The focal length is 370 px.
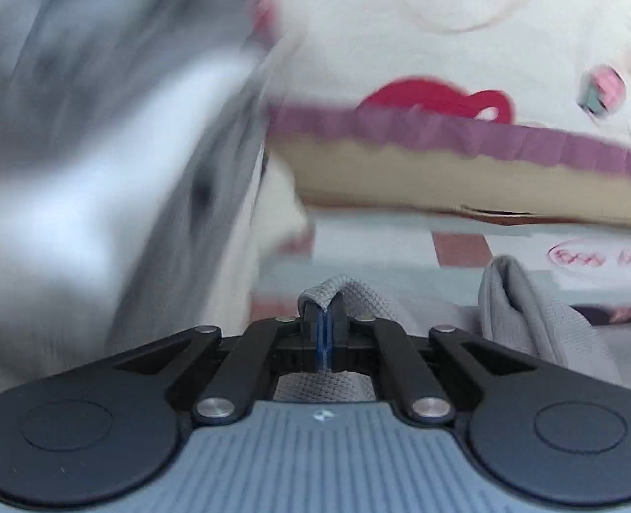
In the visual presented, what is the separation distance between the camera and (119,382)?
0.067 meters

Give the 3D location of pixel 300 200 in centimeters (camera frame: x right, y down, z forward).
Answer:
(-1.9, -7.2, 46.4)

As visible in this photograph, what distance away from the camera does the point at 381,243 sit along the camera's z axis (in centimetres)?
41.1

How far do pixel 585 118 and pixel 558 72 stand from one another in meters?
0.076

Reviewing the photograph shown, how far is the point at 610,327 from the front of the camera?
11.26 inches

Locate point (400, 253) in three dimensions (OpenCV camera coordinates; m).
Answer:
(0.093, -0.003, 0.395)

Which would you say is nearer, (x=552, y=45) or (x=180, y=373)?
(x=180, y=373)

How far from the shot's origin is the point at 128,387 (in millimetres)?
66

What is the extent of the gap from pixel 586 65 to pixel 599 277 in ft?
0.916

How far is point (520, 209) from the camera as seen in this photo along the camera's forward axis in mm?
465

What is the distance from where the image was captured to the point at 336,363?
0.104 metres

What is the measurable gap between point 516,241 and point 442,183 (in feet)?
0.409

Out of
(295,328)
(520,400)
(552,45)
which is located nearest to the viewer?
(520,400)

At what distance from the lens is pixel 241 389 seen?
7.0 centimetres

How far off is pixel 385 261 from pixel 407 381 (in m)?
0.317

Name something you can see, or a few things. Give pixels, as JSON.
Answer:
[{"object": "garment", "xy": [537, 304]}]

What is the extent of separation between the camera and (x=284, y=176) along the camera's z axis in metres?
0.433

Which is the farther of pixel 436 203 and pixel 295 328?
pixel 436 203
